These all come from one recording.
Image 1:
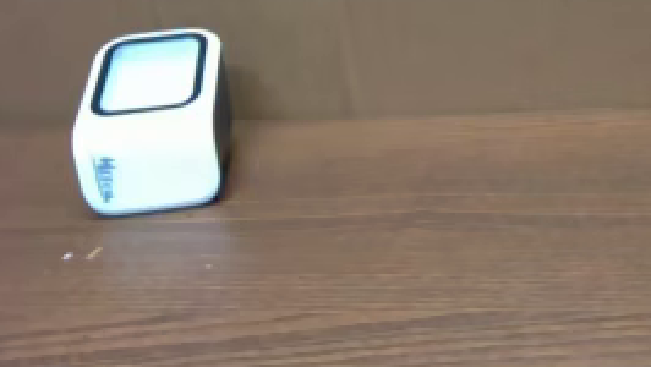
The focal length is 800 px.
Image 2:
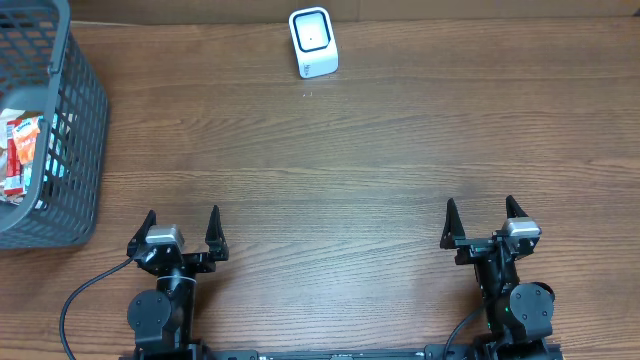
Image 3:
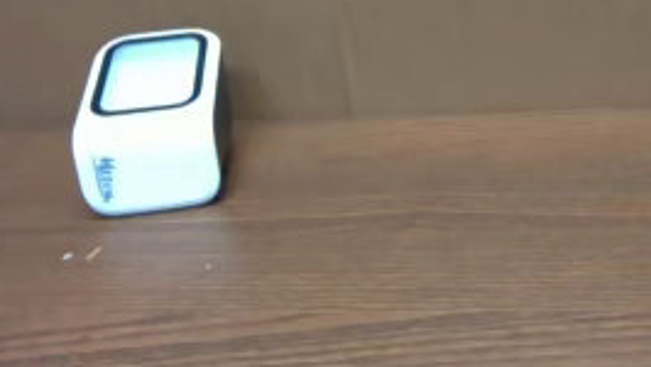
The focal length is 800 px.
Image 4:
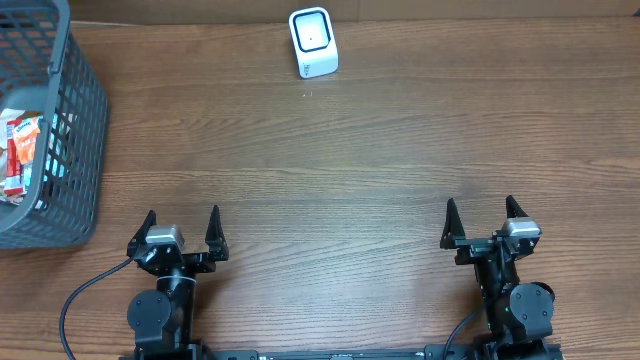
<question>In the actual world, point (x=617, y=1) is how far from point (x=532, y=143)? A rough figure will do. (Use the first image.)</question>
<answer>12 cm</answer>
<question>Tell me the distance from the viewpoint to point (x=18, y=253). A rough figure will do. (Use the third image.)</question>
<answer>54 cm</answer>
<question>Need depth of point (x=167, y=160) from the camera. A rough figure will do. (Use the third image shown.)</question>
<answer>54 cm</answer>
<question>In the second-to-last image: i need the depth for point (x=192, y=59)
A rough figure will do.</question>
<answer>58 cm</answer>
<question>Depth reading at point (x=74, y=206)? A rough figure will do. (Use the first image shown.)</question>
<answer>59 cm</answer>
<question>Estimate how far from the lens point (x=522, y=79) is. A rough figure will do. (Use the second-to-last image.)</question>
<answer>61 cm</answer>
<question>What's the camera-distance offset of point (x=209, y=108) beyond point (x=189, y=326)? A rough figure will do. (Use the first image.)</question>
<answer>10 cm</answer>
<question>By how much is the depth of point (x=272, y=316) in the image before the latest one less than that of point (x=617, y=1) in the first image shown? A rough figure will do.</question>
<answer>12 cm</answer>
